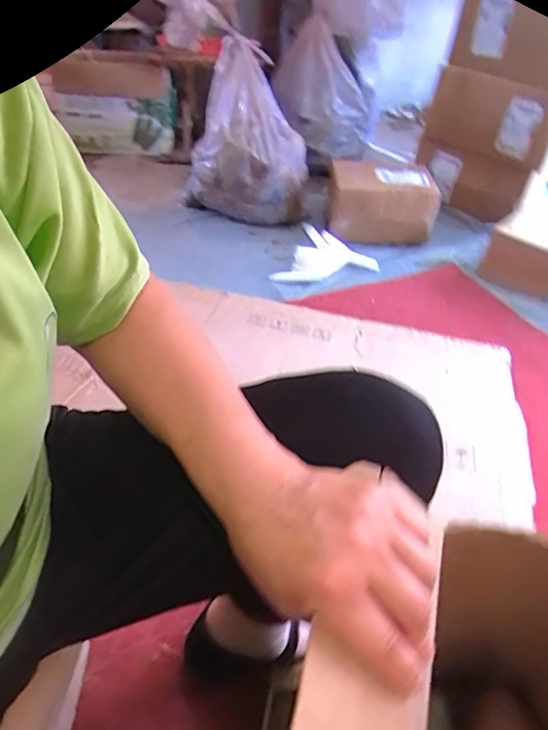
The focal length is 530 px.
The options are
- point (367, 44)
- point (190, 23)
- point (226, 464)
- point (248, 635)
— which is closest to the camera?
point (226, 464)

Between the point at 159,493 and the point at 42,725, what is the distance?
0.202 metres

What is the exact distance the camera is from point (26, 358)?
0.846 ft

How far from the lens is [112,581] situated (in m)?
0.493

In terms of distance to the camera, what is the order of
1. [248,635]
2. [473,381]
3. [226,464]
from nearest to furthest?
[226,464] → [248,635] → [473,381]

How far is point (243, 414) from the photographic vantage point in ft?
1.092

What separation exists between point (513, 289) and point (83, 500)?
122.7 centimetres

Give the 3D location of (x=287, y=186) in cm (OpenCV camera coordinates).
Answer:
(3.6, -47.2, 141.1)

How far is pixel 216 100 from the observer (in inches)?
51.85

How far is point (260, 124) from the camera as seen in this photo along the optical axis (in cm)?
129.5

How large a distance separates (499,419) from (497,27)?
1.106 m

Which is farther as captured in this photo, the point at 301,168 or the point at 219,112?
the point at 301,168

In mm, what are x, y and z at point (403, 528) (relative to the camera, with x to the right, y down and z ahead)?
(66, 84, 274)

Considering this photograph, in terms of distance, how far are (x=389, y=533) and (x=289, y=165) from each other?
130.2 centimetres

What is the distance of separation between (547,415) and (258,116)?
93.7 cm

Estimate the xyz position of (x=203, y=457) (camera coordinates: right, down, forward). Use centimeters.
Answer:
(-4.1, 5.4, 31.2)

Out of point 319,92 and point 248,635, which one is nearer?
point 248,635

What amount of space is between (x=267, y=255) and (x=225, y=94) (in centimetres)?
39.7

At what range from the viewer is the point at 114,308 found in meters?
0.369

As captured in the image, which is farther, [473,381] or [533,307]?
[533,307]

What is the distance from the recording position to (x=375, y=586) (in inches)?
9.97

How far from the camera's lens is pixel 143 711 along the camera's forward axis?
0.594 meters

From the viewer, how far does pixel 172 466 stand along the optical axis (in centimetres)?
49.8
